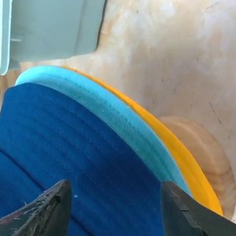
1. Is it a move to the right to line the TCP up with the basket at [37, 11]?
no
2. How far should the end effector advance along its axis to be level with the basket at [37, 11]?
0.233 metres
